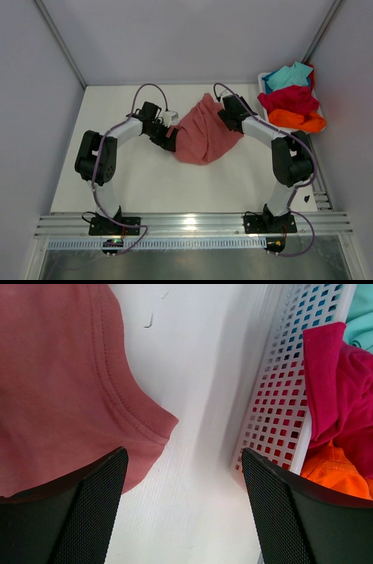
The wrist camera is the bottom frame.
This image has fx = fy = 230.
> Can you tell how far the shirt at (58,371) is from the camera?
0.17m
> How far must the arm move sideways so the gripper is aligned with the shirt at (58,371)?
left 0.10m
